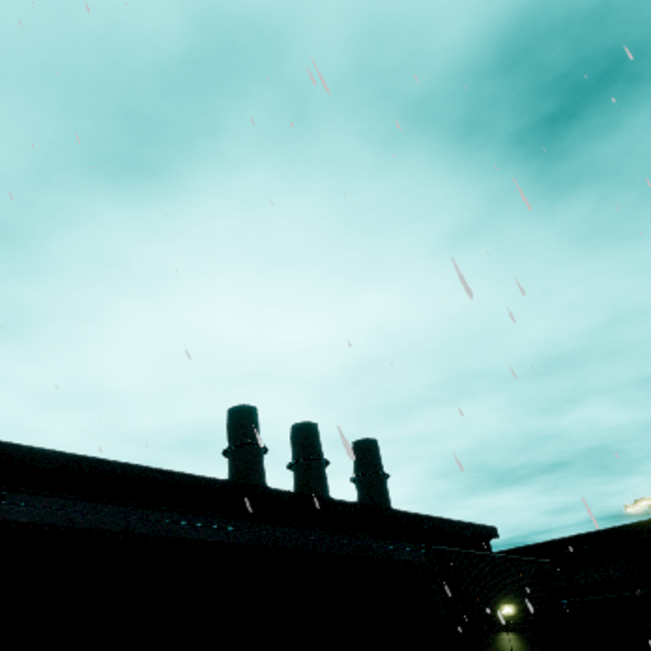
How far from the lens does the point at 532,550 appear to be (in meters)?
49.0

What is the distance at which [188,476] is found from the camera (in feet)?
79.5

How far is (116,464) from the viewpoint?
22.0 metres

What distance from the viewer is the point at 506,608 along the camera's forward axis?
76.5 feet

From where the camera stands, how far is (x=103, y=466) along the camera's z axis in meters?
21.5
